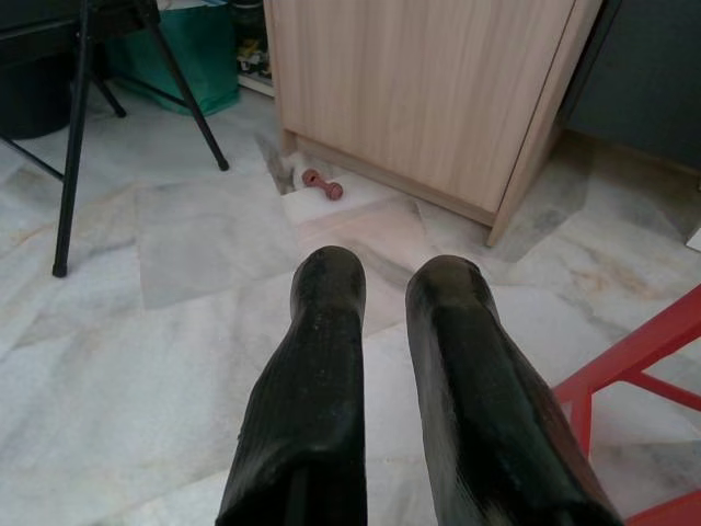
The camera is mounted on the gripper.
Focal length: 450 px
Need depth of the spot at pixel (252, 266) from the camera. Give it in cm.
=> 86.5 cm
The spot at pixel (124, 459) or the spot at pixel (19, 275): which one is nearer the camera?
=> the spot at pixel (124, 459)
What's the distance from my viewpoint to the spot at pixel (363, 168)? Give it in cm.
=> 101.6 cm
how far apart the spot at pixel (19, 275) and the spot at pixel (248, 304)
Give it in cm.
=> 44.5 cm
